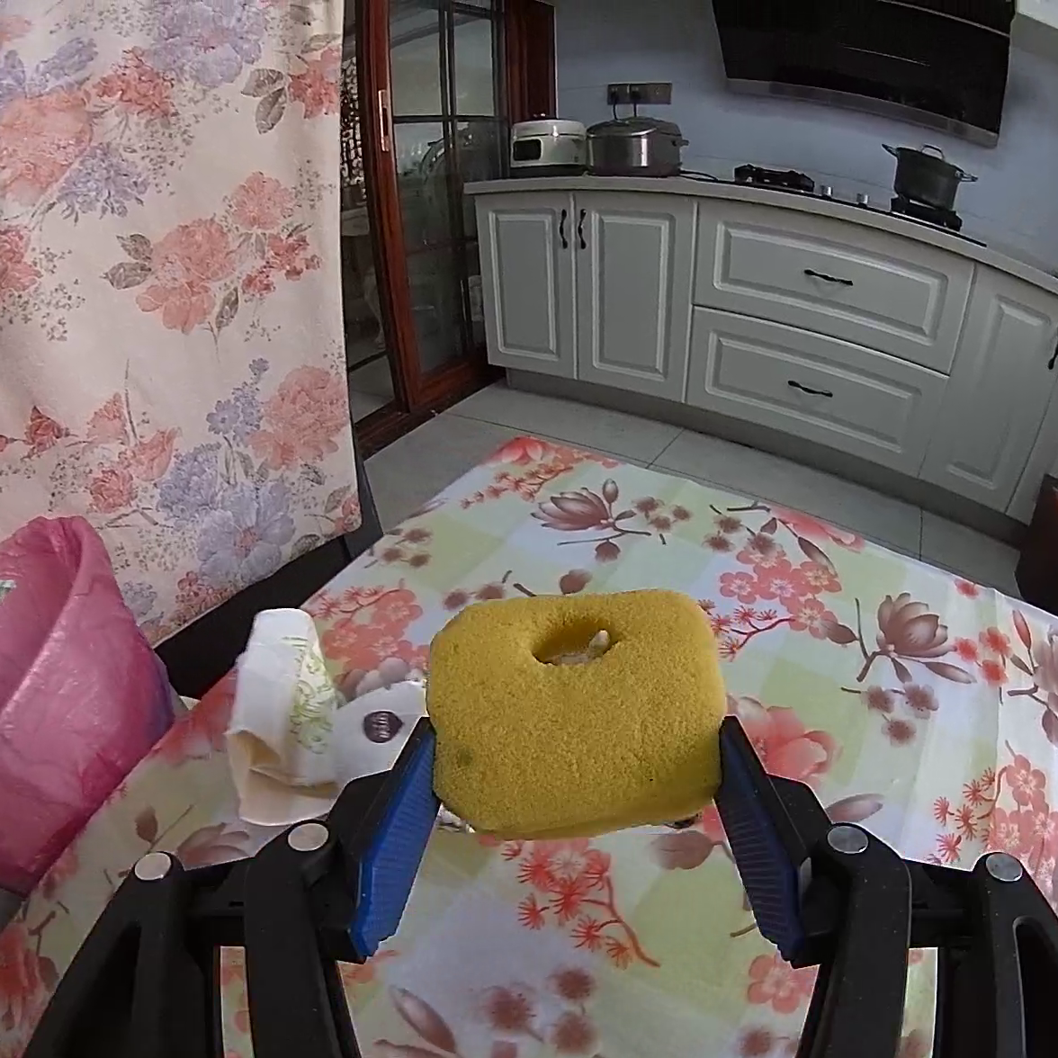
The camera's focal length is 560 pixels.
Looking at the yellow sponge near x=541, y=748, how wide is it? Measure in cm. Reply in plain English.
That'd be about 6.1 centimetres.

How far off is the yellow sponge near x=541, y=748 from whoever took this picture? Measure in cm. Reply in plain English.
It's roughly 10.9 centimetres from the lens.

